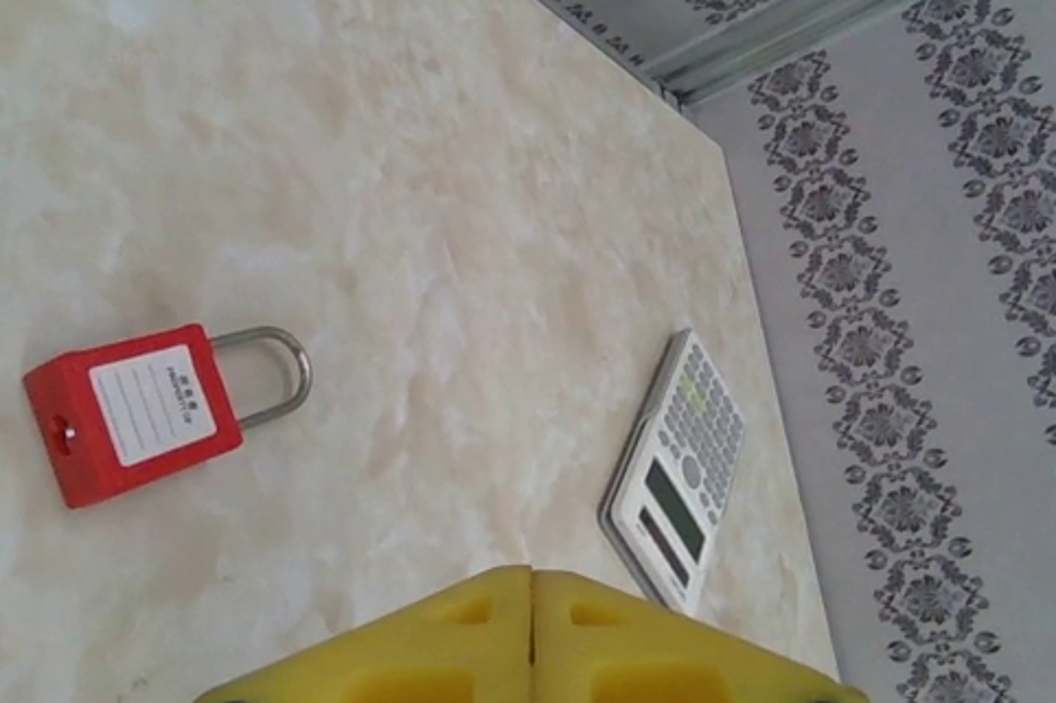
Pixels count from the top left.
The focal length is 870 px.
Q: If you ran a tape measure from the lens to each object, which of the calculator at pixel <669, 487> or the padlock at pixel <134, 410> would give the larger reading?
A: The calculator.
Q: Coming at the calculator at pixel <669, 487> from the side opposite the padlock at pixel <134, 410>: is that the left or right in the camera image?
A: Right.
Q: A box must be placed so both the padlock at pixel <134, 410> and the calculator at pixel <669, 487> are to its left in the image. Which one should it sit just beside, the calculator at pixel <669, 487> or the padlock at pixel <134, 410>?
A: The calculator.
